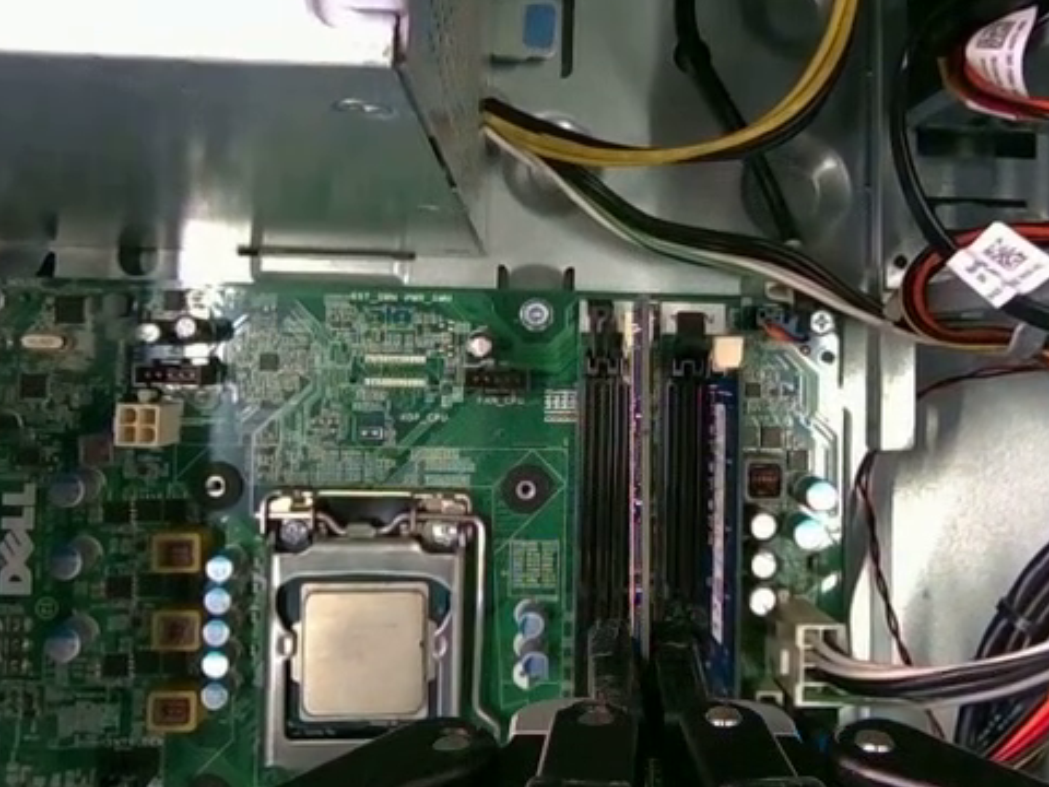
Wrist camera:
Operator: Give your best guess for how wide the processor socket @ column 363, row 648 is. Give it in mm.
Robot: 30 millimeters
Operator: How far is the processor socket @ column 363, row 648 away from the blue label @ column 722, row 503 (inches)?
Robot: Around 3.6 inches, point to point.
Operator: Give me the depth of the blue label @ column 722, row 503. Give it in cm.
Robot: Depth: 20.2 centimeters.
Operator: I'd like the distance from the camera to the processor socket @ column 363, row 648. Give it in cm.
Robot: Depth: 20.5 centimeters.
